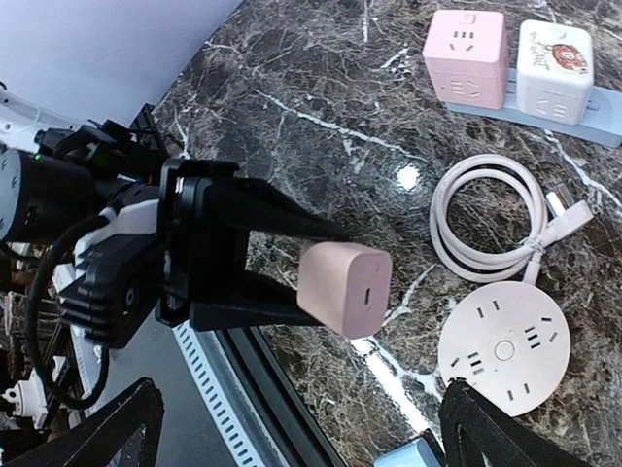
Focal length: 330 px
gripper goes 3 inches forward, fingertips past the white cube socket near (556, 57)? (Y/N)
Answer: N.
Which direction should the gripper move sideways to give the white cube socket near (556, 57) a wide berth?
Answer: Left.
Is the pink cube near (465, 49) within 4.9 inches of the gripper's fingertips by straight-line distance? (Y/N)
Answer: N.
